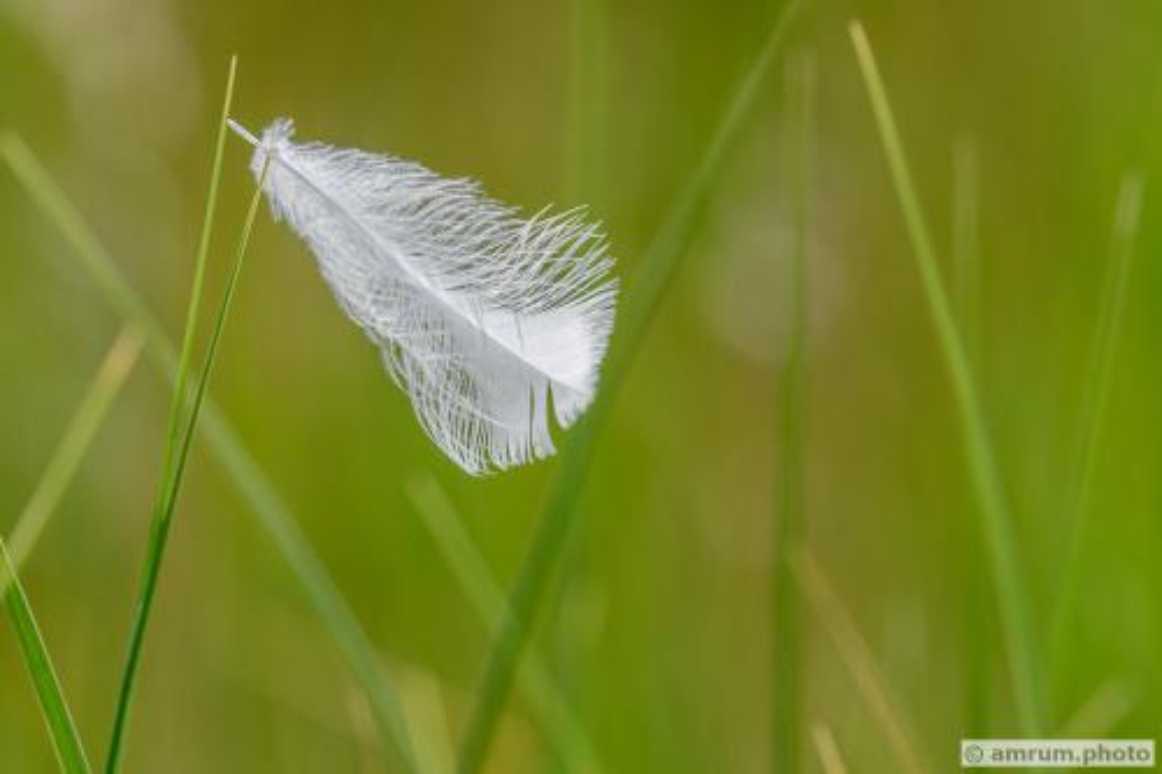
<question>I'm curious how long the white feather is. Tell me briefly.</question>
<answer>In real life, the white feather is about 0.048 metres long.</answer>
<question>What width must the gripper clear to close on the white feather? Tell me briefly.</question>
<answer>The white feather is roughly 0.024 metres across.</answer>
